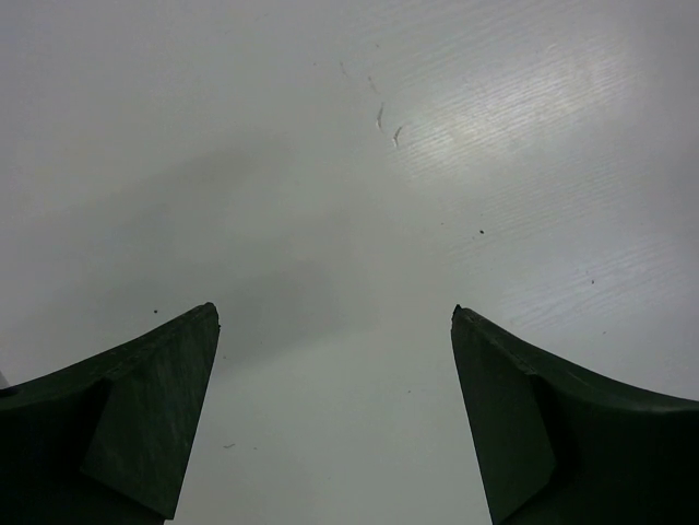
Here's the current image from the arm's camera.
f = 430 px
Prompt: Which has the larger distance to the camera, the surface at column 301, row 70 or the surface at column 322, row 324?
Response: The surface at column 322, row 324.

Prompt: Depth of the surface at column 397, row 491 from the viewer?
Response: 36.5 centimetres.

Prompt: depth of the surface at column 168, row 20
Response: 27.8 centimetres.

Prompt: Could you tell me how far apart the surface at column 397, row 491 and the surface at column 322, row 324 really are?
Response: 16.5 centimetres.

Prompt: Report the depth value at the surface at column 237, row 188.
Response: 30.5 centimetres.

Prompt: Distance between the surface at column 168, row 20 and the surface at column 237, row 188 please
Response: 11.6 centimetres.

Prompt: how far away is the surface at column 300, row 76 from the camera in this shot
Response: 28.7 centimetres.

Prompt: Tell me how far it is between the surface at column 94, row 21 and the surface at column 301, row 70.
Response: 13.9 centimetres.

